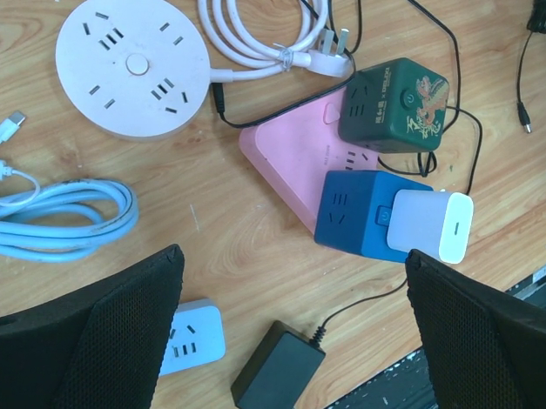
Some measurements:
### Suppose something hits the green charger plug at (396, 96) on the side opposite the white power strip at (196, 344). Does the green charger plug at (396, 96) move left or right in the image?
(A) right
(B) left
(B)

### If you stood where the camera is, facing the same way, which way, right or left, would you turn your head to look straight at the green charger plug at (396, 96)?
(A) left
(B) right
(B)

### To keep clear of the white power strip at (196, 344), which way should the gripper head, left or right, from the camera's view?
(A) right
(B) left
(A)

